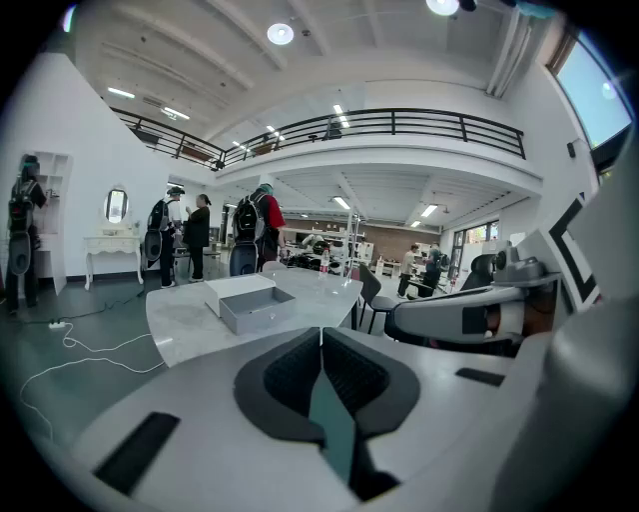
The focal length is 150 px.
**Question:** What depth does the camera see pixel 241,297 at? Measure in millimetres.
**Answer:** 481 millimetres

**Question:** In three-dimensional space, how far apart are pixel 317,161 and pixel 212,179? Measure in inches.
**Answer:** 141.6 inches

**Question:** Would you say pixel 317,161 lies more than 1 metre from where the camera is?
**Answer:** yes

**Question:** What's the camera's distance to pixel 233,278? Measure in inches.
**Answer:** 22.8 inches

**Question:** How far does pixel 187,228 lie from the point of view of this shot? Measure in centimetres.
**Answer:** 217.2 centimetres

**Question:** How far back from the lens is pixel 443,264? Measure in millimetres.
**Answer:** 2749 millimetres

